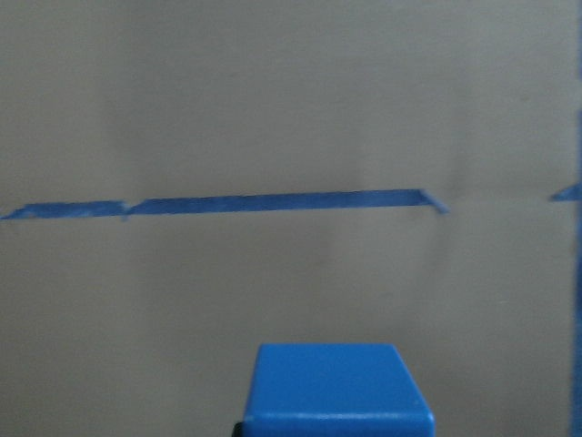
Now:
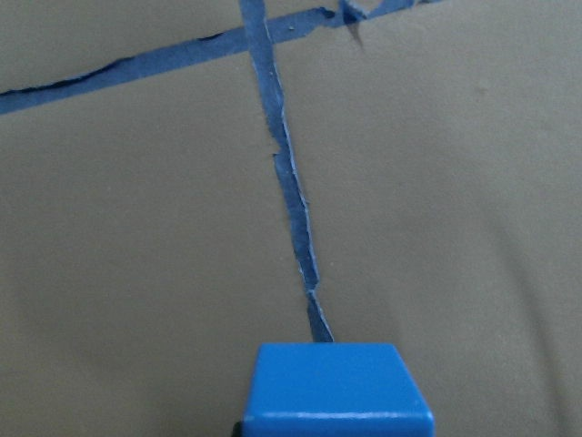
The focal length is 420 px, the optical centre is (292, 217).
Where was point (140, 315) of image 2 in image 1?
out of view
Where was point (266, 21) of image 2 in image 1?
out of view
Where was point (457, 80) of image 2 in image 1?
[51, 265]
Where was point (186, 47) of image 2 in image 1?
out of view
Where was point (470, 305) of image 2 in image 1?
[49, 391]
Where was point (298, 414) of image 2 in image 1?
moved
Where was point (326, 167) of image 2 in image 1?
out of view
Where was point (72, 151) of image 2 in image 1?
out of view
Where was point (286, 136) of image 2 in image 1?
out of view
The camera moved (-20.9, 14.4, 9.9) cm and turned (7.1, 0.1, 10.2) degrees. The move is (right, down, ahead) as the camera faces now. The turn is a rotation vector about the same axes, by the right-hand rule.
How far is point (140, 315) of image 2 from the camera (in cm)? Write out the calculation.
In image 1: out of view, so can't triangulate
Depth by eye ≈ 17.7 cm
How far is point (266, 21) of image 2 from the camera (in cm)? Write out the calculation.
In image 1: out of view, so can't triangulate
Depth by eye ≈ 16.9 cm
